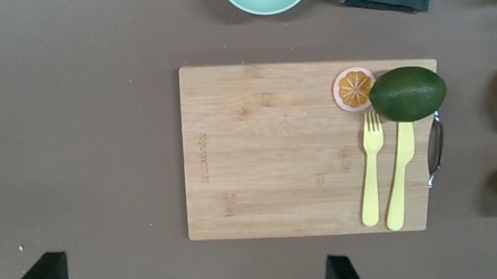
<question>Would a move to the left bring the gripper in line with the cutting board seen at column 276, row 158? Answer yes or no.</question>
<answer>no</answer>
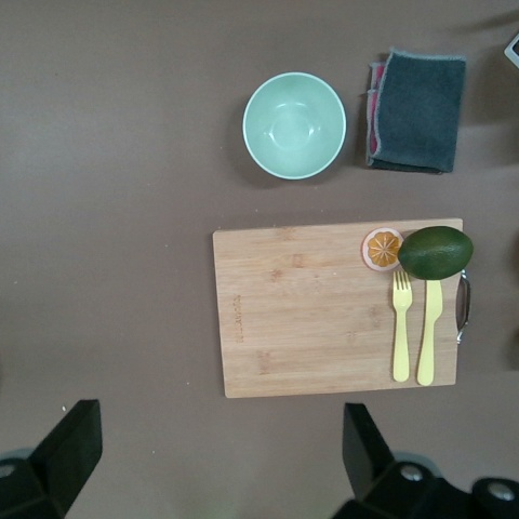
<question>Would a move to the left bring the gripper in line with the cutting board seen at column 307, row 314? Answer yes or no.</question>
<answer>no</answer>
